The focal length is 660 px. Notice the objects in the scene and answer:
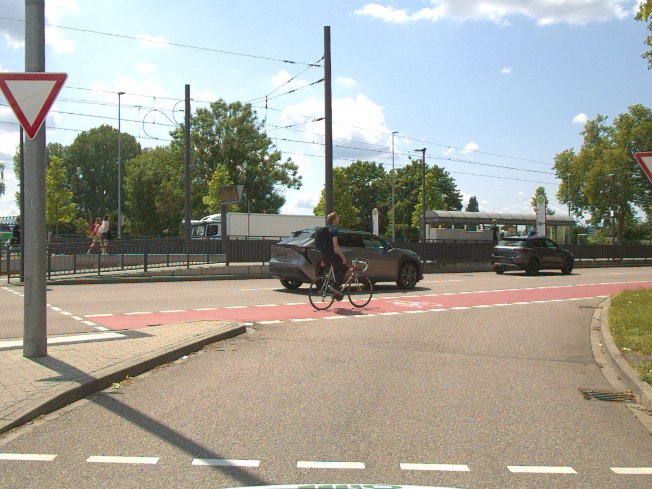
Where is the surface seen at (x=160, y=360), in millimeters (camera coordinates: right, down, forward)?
(-1931, 1295, 7653)

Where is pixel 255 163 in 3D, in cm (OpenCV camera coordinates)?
(-769, -836, 7129)

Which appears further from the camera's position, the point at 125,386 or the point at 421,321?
the point at 421,321

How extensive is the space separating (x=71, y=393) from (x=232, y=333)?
400 cm

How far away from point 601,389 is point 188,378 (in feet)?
14.3

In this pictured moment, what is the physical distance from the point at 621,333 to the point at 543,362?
7.47 ft

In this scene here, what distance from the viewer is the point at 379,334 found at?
1044 cm

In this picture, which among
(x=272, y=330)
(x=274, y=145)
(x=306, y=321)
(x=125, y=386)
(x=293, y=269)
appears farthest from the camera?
(x=274, y=145)

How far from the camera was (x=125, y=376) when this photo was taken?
6873 millimetres

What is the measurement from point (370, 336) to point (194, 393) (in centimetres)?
410

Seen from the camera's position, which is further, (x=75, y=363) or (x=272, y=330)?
(x=272, y=330)

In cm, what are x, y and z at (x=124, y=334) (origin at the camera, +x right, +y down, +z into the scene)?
(-298, 127, 972)

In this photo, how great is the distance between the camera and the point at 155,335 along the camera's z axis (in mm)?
9349

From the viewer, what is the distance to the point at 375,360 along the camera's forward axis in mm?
8246

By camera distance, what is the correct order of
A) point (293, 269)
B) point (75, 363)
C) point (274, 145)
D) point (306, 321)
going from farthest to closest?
point (274, 145) → point (293, 269) → point (306, 321) → point (75, 363)

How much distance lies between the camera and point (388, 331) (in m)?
10.7

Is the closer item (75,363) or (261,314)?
(75,363)

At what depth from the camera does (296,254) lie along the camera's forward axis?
16362 mm

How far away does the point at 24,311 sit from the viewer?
1219 centimetres

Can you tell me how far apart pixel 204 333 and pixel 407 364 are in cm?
309

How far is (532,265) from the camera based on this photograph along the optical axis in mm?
26755

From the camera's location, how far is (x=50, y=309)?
1251cm

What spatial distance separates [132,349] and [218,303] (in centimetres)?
615
